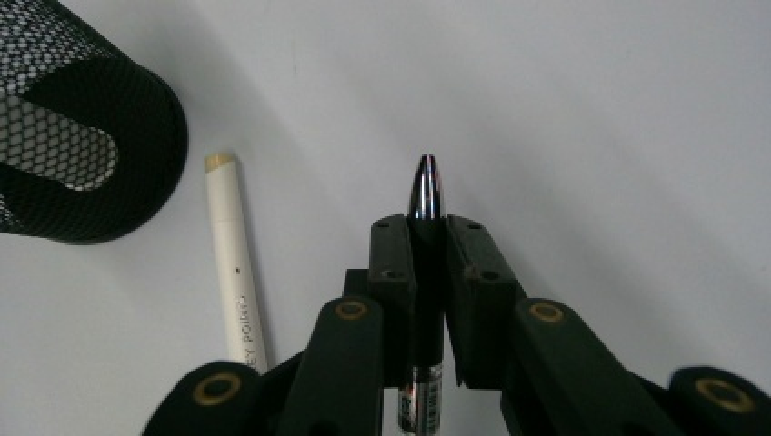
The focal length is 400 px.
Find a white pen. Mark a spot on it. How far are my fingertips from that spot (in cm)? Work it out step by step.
Where the fingertips would meet: pixel (416, 240), depth ≈ 11.2 cm
White pen: pixel (226, 211), depth ≈ 15.4 cm
Forward = object depth - fingertip depth = 15.4 - 11.2 = 4.2 cm
Right of the fingertips ≈ -7.1 cm
Down from the fingertips ≈ -0.9 cm
Total distance = √(forward² + right² + down²) = √(4.2² + (-7.1)² + (-0.9)²) = 8.3 cm
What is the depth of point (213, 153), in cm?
17.0
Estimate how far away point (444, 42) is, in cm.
17.1
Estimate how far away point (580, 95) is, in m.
0.162
